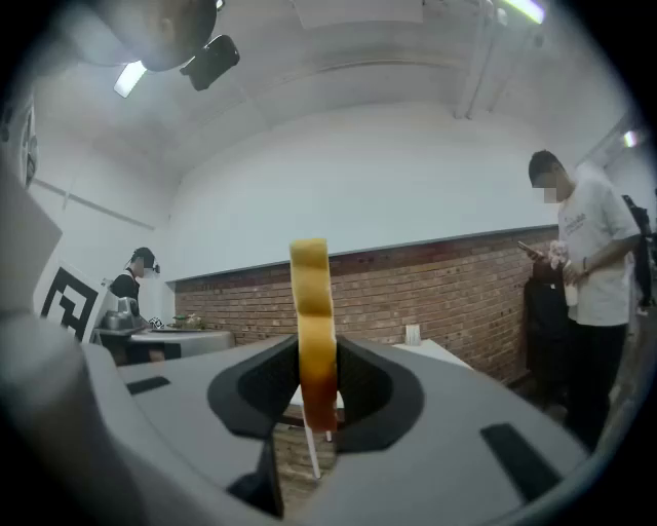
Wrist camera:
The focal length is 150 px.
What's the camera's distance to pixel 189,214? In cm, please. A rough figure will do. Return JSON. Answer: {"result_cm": 137}
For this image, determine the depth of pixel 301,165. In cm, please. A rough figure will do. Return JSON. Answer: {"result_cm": 116}
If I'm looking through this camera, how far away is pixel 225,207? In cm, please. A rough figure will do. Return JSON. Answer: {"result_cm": 124}
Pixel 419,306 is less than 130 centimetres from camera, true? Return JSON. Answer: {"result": true}
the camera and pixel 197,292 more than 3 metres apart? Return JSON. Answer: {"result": false}
